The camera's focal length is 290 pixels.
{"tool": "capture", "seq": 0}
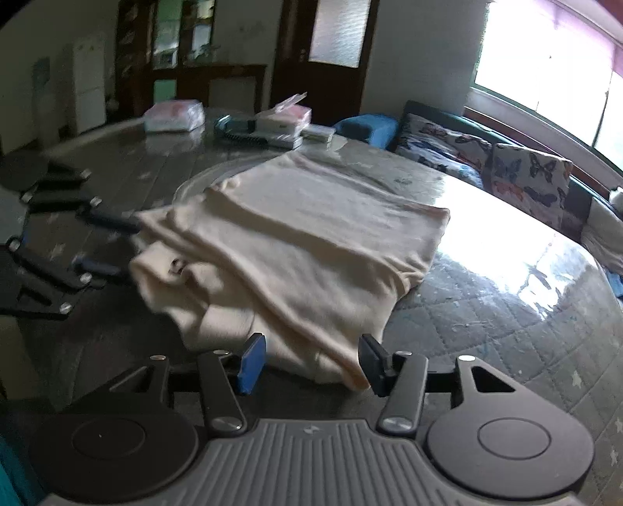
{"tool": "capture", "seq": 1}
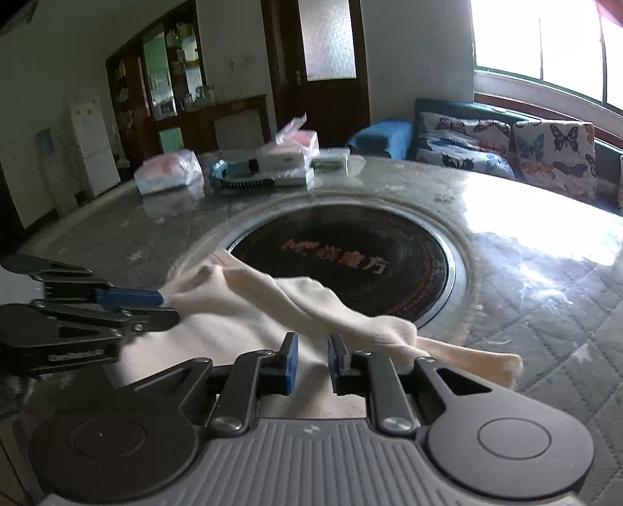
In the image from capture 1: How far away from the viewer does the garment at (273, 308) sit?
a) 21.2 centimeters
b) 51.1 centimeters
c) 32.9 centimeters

a

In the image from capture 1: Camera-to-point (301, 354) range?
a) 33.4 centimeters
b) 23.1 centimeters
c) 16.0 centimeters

c

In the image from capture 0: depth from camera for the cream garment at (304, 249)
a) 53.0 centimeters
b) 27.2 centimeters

b

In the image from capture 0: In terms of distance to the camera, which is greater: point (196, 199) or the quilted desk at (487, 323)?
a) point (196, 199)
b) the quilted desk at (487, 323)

a

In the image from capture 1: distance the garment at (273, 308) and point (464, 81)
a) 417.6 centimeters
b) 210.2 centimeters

b

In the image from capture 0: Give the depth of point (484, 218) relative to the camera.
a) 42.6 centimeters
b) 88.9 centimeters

a

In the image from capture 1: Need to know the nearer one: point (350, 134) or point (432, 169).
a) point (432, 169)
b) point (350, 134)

a

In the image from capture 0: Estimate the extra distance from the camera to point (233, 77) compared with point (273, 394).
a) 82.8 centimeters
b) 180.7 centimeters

b

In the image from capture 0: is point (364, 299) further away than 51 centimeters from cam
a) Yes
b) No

b

